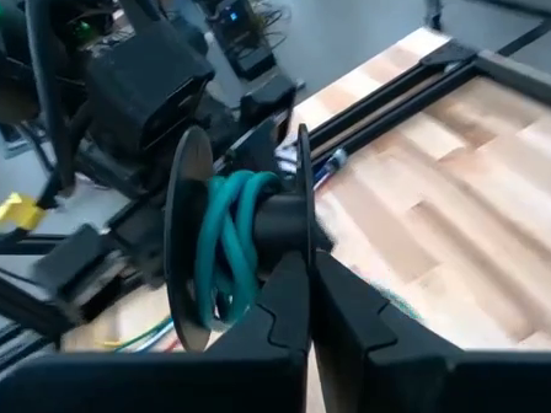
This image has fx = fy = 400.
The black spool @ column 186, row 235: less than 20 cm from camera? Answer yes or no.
yes
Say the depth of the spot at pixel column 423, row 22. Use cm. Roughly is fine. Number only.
215
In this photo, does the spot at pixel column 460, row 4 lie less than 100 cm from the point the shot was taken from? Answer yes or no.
no
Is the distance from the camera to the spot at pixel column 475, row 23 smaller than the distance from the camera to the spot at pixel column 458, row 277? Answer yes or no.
no
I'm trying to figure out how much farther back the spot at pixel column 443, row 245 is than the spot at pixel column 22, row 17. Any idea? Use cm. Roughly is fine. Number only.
25
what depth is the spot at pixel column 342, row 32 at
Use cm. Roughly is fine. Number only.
248
